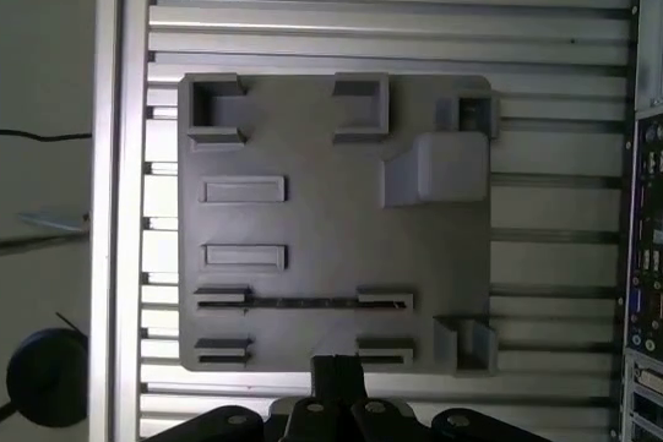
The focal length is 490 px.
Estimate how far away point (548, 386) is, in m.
0.34
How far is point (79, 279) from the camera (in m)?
1.15
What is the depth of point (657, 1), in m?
0.32
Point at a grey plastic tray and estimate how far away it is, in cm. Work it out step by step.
Location: (335, 233)
Edges: (179, 223), (489, 223)
Size in pixels = 489 - 179 = 310 px
True size: about 21.5 cm
Distance from the camera = focal length * true size / size in pixels = 490 * 21.5 / 310 = 34.0 cm
